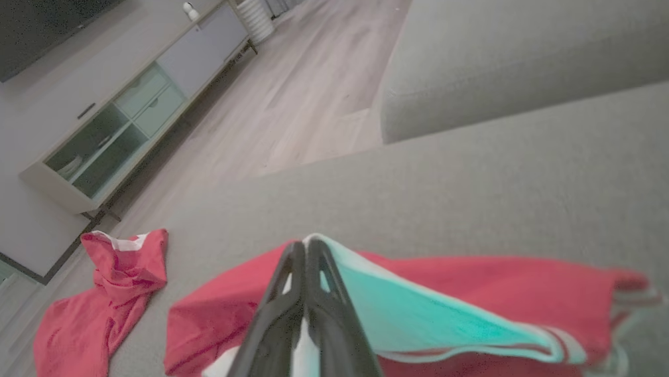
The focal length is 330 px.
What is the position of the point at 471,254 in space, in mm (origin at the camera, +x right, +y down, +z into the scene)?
(91, 44, 223)

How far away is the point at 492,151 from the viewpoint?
0.29 meters

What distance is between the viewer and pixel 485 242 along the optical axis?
0.738ft

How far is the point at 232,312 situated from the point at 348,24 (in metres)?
2.27

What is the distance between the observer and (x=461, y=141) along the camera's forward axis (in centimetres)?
32.6

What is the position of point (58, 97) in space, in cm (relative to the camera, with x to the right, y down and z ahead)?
(-170.7, -57.6, 190.8)

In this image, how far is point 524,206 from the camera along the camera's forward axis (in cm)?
23.4

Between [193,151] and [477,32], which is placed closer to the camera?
[477,32]

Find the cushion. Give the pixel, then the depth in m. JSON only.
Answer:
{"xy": [540, 179], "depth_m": 0.246}

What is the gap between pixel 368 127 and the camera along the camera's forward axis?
46.71 inches

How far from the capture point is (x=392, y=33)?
1.70 m

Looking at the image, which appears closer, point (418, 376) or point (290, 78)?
point (418, 376)

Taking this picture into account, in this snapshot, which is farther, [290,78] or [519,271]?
[290,78]

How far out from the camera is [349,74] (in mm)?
1607

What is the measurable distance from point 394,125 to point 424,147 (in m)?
0.23

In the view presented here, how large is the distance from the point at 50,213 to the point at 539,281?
2413 mm

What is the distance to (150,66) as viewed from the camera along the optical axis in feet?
6.89

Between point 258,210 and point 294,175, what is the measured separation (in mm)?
67
